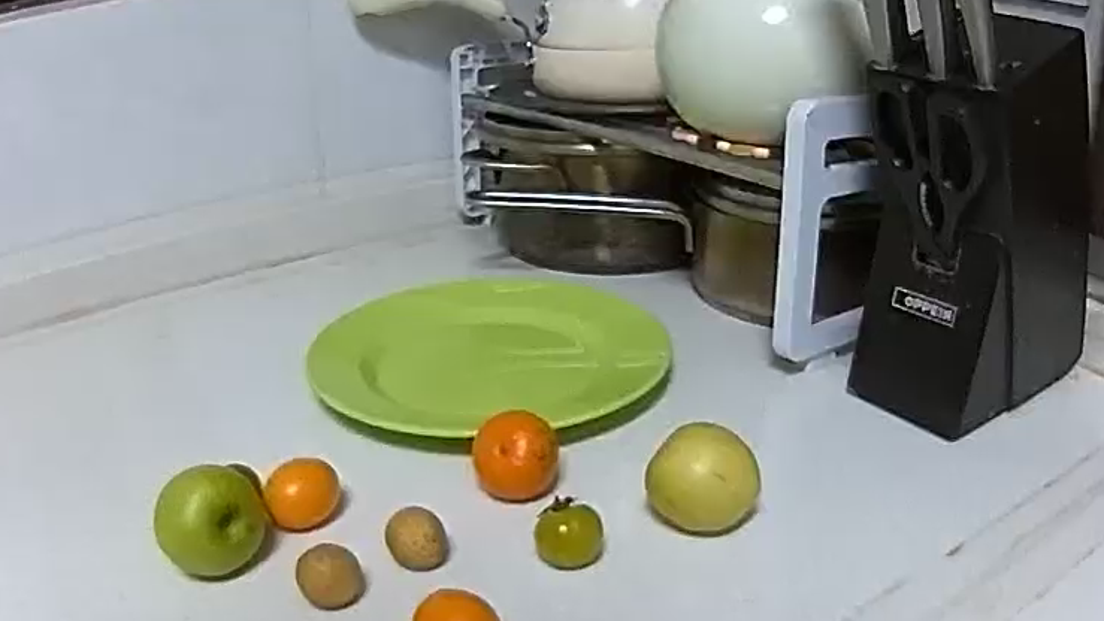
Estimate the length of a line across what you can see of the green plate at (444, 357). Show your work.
Physical size ≈ 22.1 cm
Edge pixels: (306, 374), (668, 340)
Size in pixels = √((668 − 306)² + (374 − 340)²) = 364 px
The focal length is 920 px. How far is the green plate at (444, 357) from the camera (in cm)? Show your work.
Distance from the camera = focal length × physical size / size in pixels = 920 × 22.1 / 364 = 55.9 cm
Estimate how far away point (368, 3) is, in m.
0.70
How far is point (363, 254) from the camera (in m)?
0.78
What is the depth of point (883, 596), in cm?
37.4
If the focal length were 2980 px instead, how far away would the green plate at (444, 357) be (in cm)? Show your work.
Distance from the camera = focal length × physical size / size in pixels = 2980 × 22.1 / 364 = 180.9 cm
